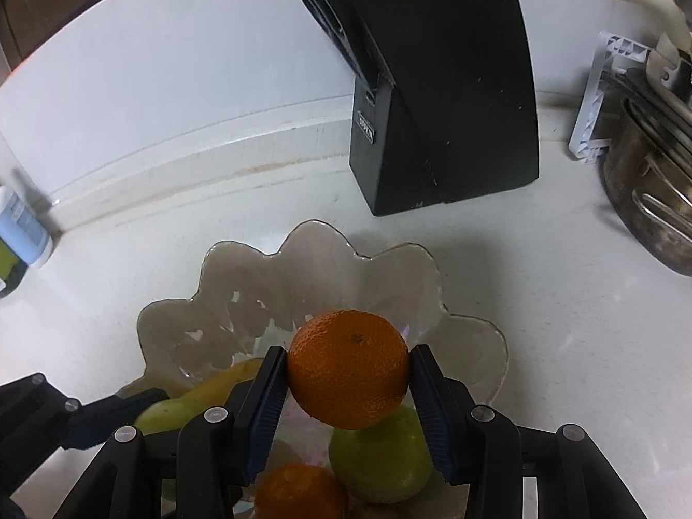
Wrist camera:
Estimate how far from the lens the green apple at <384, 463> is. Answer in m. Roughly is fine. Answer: It's 0.11 metres away.
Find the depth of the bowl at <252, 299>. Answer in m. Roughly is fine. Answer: That's 0.19 metres.
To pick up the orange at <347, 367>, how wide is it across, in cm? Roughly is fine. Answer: Somewhere near 4 centimetres.
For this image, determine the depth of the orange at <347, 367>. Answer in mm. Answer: It's about 101 millimetres away.
